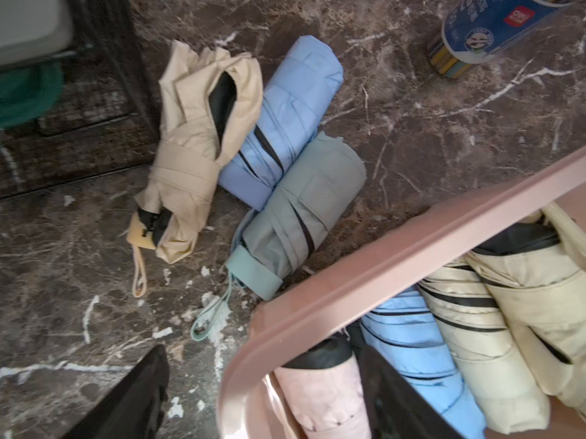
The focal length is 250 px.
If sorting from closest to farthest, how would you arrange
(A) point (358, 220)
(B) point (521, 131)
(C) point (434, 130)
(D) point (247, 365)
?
(D) point (247, 365)
(A) point (358, 220)
(C) point (434, 130)
(B) point (521, 131)

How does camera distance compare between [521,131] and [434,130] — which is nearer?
[434,130]

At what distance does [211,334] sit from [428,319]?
0.20 m

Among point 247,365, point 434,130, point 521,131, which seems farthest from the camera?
point 521,131

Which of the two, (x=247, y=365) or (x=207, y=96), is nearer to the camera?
(x=247, y=365)

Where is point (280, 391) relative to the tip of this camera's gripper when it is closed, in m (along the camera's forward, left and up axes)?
(0.116, 0.000, -0.087)

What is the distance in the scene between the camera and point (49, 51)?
85 millimetres

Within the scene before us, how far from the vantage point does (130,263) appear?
22.3 cm

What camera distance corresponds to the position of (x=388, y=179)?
0.29 m

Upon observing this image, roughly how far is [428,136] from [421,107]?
0.03m

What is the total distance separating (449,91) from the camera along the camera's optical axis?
317mm

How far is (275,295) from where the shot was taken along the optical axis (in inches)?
10.01

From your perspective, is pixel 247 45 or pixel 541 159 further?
pixel 541 159

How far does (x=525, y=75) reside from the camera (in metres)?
0.34

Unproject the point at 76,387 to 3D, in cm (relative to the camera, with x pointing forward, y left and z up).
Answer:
(20.7, 20.3, -14.8)

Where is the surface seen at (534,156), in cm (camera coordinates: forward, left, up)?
(34.1, -29.1, 7.2)

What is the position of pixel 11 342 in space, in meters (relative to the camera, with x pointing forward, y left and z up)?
(0.195, 0.259, -0.106)

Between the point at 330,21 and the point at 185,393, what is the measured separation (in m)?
0.40

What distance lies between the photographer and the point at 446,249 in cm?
13.1

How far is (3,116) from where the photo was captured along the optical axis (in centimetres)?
12.6

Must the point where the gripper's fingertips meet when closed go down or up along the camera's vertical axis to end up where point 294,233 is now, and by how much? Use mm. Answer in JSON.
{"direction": "up", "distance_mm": 39}

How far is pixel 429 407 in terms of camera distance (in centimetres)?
7.0

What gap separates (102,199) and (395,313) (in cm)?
28.0

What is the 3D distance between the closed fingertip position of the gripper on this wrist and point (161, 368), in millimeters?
37

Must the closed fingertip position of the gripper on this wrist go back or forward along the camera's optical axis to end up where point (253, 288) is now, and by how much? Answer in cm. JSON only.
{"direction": "forward", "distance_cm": 12.7}

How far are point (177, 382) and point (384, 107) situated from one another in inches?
13.87

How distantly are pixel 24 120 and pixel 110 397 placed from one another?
16.7 centimetres
